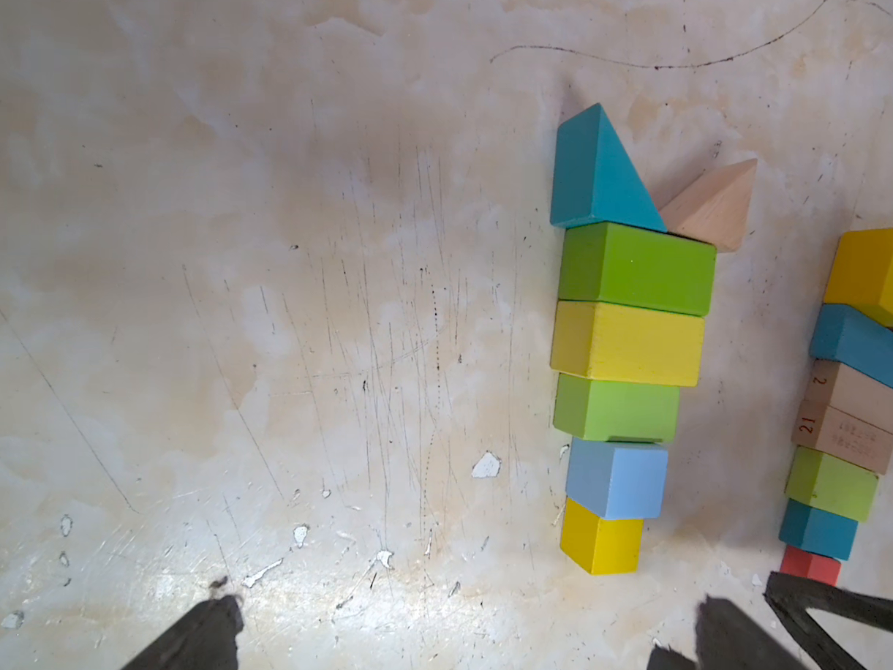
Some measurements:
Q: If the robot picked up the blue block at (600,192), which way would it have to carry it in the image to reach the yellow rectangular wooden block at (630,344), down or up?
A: down
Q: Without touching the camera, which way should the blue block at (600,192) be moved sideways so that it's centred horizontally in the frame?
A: left
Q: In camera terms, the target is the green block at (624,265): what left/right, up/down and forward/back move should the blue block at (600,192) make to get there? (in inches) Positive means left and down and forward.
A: -0.5, 1.0, 0.3
